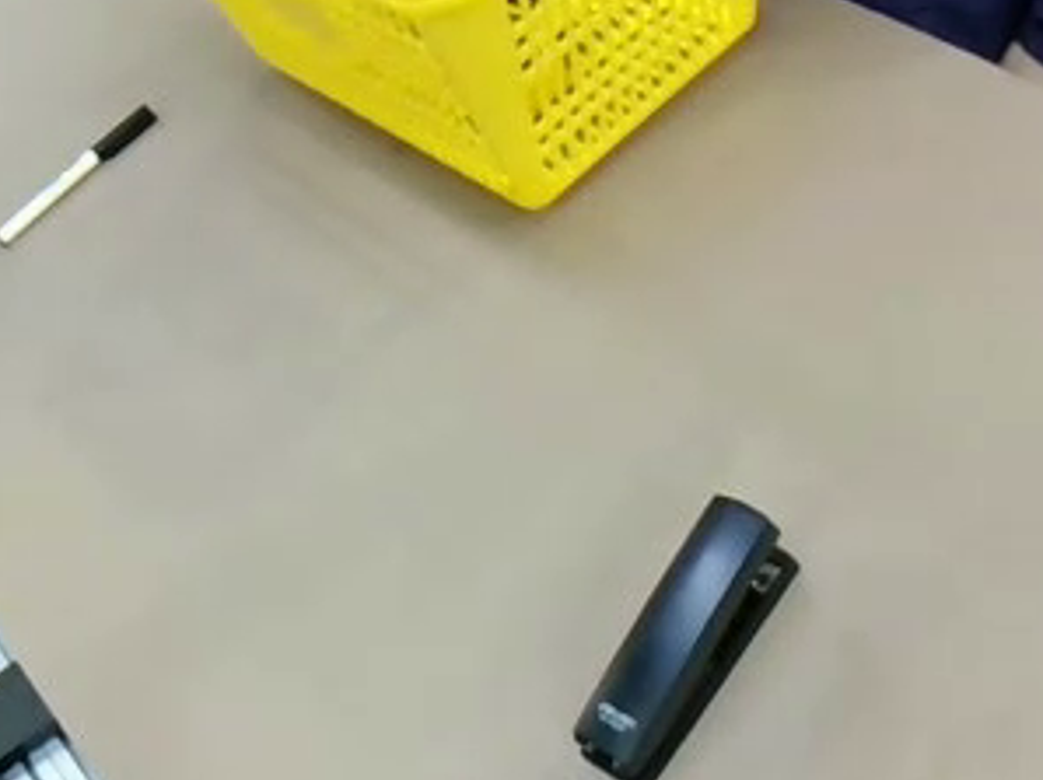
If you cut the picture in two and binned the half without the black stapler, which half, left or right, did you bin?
left
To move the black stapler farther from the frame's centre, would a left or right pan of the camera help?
left
